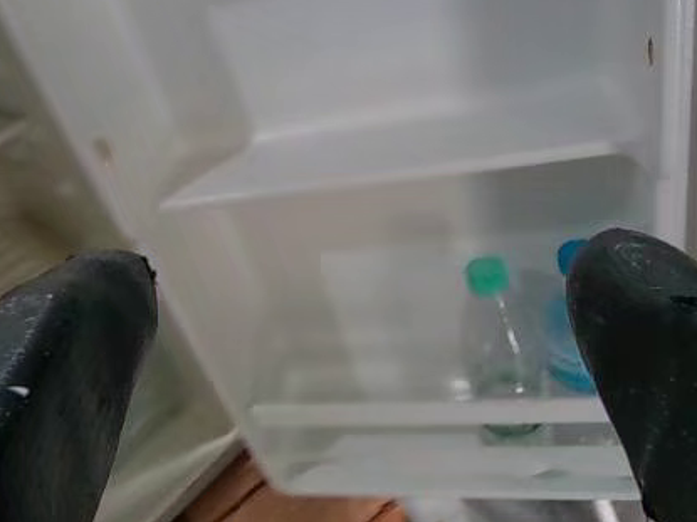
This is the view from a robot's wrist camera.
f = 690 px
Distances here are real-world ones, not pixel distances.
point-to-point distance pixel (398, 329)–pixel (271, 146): 216 mm
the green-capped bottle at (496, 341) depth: 539 mm
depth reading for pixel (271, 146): 486 mm
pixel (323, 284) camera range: 597 mm
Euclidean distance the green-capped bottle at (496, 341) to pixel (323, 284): 155 mm
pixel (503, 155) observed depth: 416 mm
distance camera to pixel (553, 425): 558 mm
